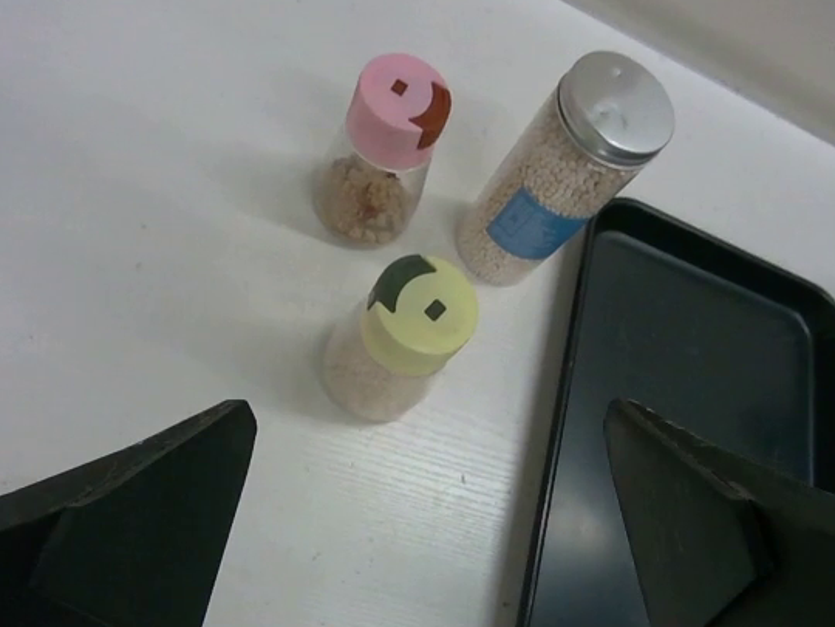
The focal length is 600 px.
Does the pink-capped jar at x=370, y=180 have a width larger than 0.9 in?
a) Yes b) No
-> a) Yes
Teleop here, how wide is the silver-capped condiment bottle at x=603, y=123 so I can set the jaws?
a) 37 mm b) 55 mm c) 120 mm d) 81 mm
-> b) 55 mm
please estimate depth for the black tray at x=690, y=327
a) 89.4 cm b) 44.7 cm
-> b) 44.7 cm
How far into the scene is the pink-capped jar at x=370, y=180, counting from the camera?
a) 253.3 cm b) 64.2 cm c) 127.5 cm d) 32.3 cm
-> d) 32.3 cm
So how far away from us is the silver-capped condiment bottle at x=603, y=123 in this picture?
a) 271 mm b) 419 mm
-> a) 271 mm
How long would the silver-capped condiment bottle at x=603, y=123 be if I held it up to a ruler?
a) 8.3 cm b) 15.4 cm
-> b) 15.4 cm
